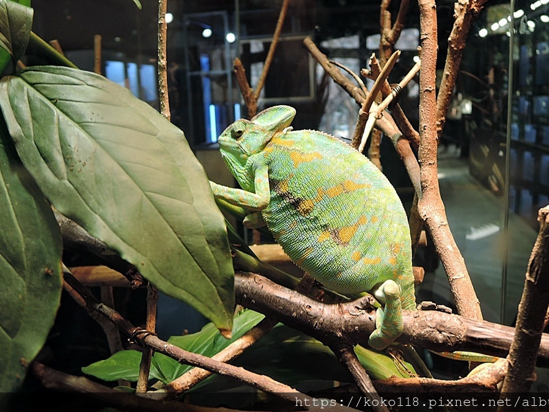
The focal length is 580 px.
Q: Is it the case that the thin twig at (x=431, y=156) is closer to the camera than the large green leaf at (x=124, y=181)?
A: No
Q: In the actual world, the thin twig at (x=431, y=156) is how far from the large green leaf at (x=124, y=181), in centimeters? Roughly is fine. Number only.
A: 19
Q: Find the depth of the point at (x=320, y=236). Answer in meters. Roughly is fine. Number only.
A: 0.29
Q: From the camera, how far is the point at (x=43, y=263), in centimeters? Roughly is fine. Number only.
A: 21
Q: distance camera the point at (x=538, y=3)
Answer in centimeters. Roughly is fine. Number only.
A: 43
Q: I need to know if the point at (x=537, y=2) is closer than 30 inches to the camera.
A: Yes
